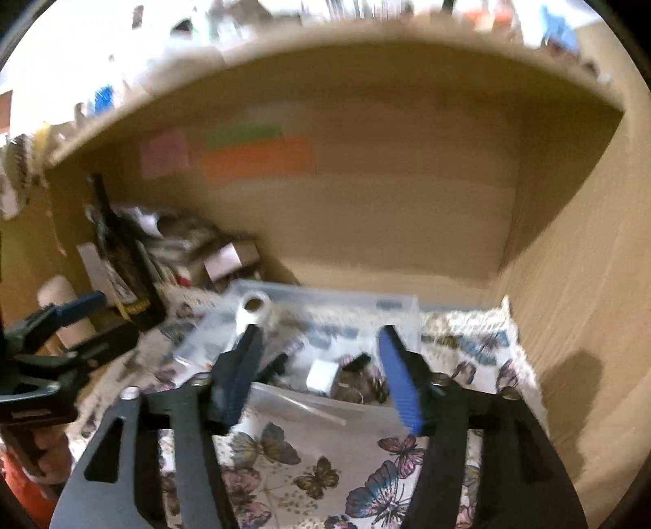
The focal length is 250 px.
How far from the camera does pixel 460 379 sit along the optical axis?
10.06 inches

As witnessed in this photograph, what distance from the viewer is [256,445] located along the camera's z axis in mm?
213

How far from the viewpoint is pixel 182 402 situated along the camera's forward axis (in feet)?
0.206

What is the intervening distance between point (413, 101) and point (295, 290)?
309mm

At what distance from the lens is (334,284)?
1.477 feet

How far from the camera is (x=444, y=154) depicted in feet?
0.965

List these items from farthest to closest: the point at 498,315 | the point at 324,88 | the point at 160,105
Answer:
the point at 498,315, the point at 324,88, the point at 160,105

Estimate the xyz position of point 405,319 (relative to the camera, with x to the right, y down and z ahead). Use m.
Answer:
(0.128, 0.073, 0.352)

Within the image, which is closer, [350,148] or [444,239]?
[350,148]

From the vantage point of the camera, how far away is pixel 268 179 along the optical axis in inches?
14.90

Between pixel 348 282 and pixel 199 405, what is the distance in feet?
1.276

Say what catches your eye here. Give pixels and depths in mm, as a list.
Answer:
- keys [358,387]: 275 mm

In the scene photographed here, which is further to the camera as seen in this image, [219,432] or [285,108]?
[285,108]

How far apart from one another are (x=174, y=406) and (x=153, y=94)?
0.723 feet

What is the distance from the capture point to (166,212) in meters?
0.364

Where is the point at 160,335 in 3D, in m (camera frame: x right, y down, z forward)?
(-0.264, 0.108, 0.347)

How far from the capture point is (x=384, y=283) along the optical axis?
1.398 feet

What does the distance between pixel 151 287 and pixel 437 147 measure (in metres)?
0.507
